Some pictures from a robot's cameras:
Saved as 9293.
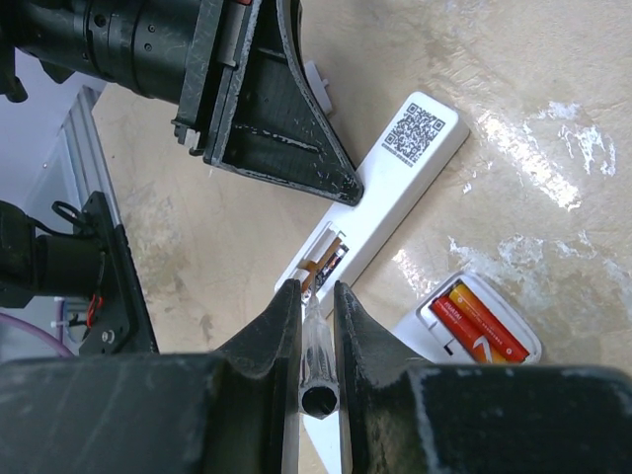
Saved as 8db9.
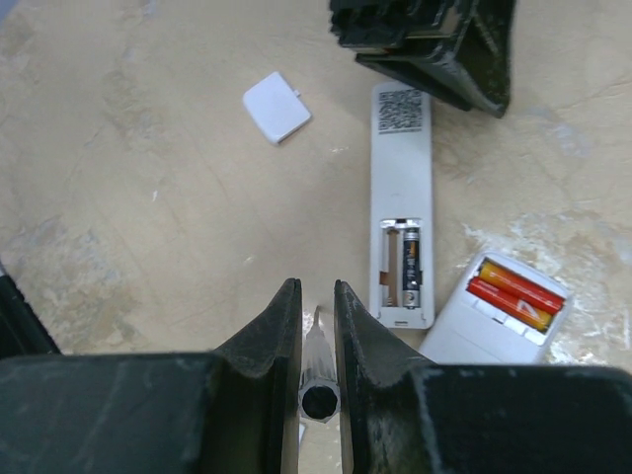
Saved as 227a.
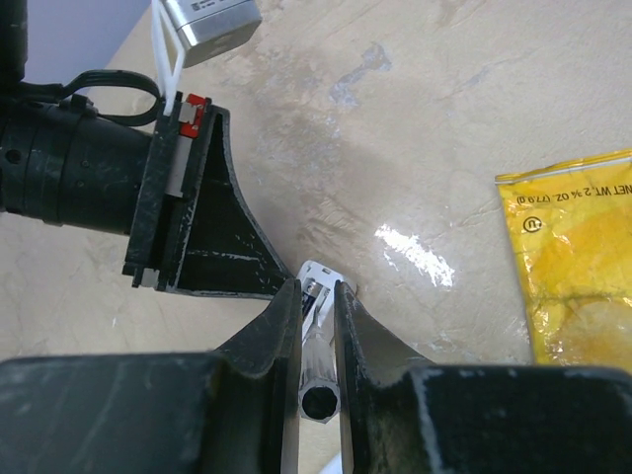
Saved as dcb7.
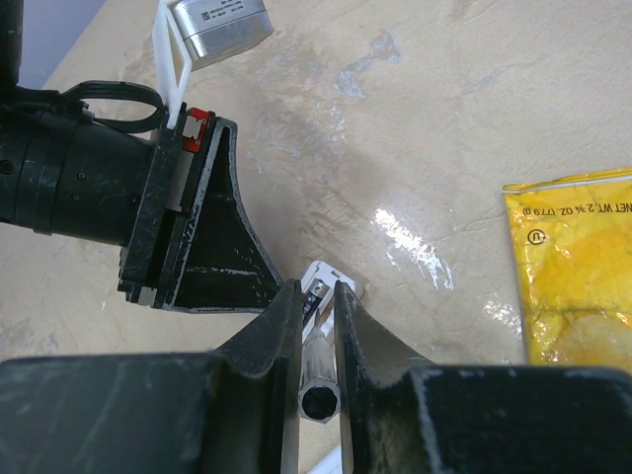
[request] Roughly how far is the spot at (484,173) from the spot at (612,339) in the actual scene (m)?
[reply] 0.115
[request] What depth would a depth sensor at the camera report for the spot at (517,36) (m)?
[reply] 0.258
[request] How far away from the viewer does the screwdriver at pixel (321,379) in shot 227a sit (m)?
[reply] 0.106
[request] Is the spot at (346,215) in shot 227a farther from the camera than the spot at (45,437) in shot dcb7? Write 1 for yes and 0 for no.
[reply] 1
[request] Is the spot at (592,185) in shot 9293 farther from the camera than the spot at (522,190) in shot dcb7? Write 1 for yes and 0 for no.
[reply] 0
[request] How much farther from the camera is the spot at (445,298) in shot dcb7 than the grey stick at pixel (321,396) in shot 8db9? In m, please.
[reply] 0.131
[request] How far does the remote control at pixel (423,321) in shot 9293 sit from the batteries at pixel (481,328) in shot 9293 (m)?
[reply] 0.028
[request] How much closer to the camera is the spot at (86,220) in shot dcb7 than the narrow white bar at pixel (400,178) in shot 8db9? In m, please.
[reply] 0.053
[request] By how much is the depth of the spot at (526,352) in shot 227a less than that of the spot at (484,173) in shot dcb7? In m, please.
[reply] 0.043
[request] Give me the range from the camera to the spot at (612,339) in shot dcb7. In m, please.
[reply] 0.190
